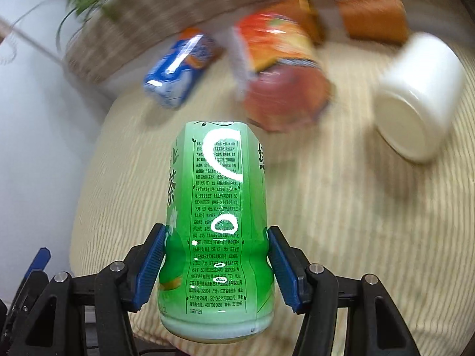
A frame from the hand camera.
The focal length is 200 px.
**What's the actual width across the bottle at pixel [215, 286] (cm)? Answer in JSON.**
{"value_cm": 5.0}

**Pick the nearer of the striped cloth at pixel [361, 209] and the bottle at pixel [215, 286]. Answer in JSON.**
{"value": "bottle"}

**What is the true 3D distance from the striped cloth at pixel [361, 209] to the bottle at pixel [215, 286] (cm)? Answer in JSON.**
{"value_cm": 12.0}

